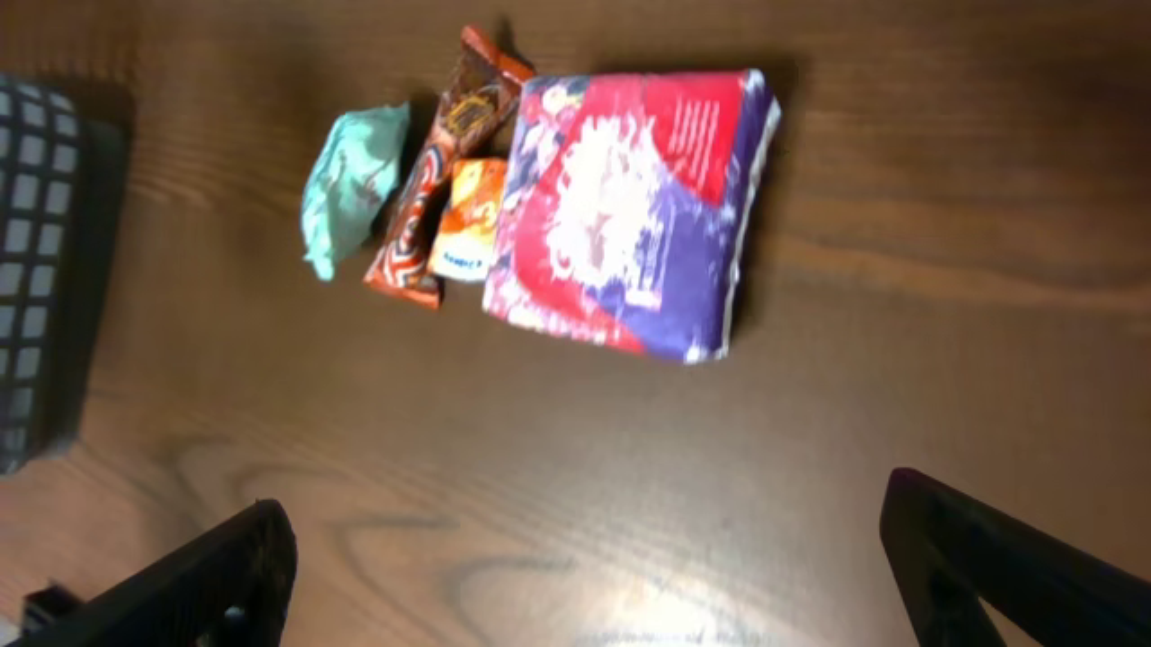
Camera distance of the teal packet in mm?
The camera sees the teal packet at a depth of 368 millimetres.

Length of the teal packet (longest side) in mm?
The span of the teal packet along its longest direction is 109 millimetres.

